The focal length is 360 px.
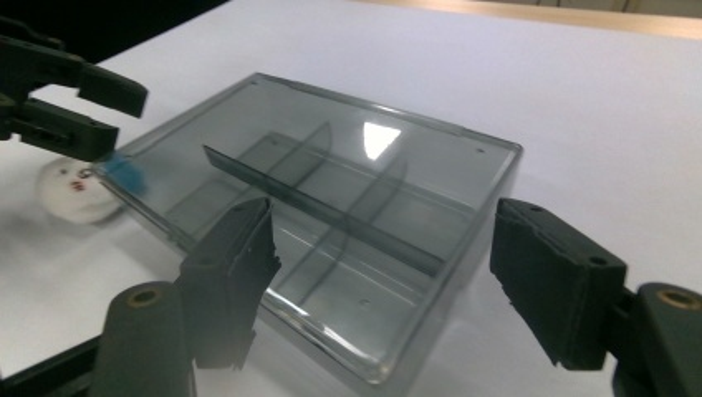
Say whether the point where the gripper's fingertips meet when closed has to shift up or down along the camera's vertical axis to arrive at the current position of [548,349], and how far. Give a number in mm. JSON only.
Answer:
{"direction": "down", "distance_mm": 26}

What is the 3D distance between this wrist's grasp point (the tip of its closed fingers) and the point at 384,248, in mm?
66

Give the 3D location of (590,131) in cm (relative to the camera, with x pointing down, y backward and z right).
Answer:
(-4.4, -23.8, 16.0)

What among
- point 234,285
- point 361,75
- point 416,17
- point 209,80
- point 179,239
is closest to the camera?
point 234,285

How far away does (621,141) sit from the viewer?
0.749 ft

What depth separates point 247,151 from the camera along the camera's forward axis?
0.873 feet

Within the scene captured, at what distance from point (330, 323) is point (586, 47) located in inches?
12.74

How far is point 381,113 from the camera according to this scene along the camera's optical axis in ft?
0.671

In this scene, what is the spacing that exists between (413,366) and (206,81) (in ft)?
1.079

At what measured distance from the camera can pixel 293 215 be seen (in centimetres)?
21.4

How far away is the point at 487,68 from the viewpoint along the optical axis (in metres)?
0.310

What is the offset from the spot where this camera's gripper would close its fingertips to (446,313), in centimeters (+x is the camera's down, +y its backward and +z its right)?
(4.6, -5.1, 3.5)

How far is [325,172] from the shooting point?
0.240 meters

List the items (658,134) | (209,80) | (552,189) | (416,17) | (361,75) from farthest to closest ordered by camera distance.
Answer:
1. (416,17)
2. (209,80)
3. (361,75)
4. (658,134)
5. (552,189)

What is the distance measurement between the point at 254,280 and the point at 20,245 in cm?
24.1

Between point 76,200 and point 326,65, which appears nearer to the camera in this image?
point 76,200

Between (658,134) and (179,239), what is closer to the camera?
(179,239)

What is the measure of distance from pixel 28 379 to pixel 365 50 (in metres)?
0.362

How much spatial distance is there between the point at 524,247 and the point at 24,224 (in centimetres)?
30.9

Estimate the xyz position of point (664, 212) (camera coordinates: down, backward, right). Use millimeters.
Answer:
(8, -188, 165)

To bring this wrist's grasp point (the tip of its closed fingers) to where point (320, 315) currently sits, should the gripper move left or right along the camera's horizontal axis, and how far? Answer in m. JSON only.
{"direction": "left", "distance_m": 0.023}

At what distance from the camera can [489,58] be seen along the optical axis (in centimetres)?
32.1

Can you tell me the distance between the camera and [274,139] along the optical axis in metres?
0.271

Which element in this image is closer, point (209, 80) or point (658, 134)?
point (658, 134)

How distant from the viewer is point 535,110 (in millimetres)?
262

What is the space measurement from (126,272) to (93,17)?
0.590 m

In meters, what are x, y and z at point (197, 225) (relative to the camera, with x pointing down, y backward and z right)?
(0.017, -0.218, -0.093)
